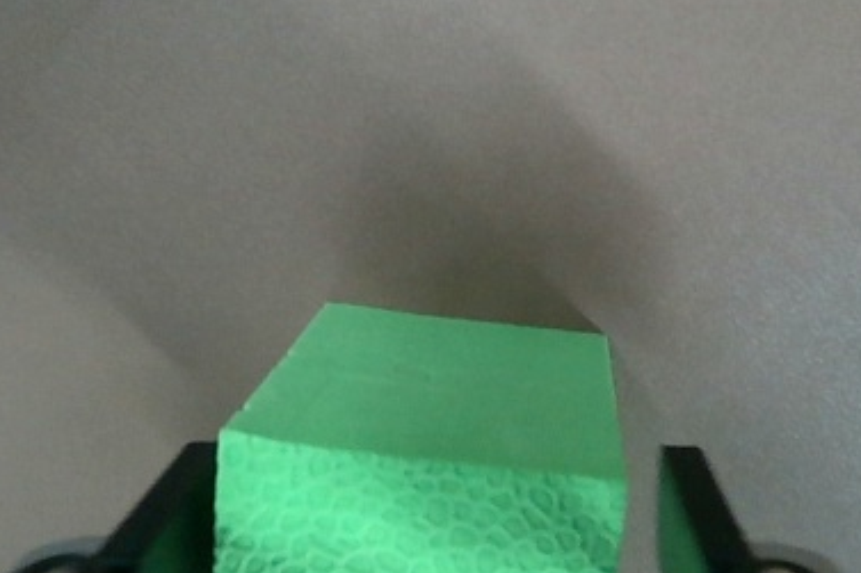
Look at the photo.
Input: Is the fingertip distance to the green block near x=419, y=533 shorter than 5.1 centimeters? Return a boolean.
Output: True
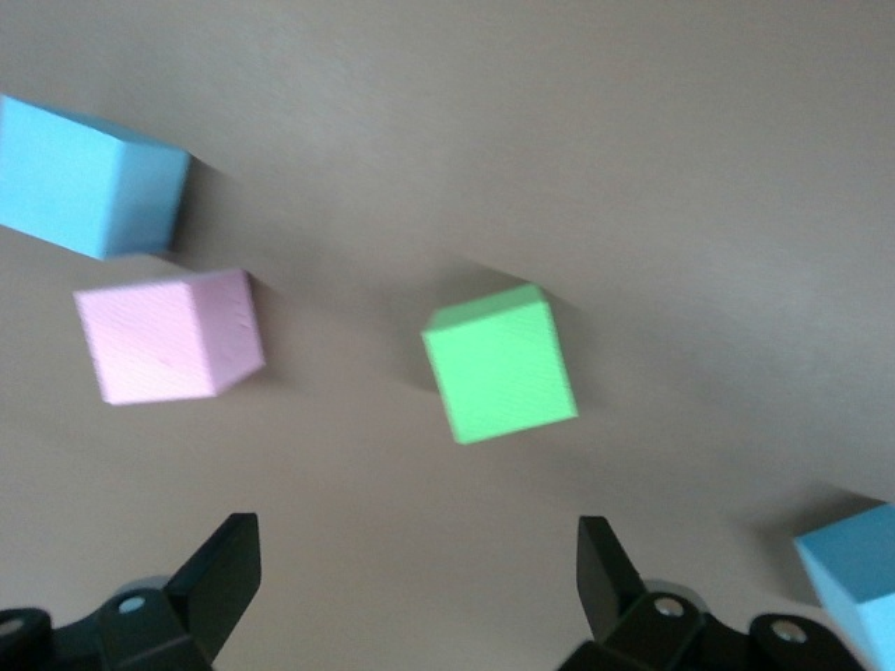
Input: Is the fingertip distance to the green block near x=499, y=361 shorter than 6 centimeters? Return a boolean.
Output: False
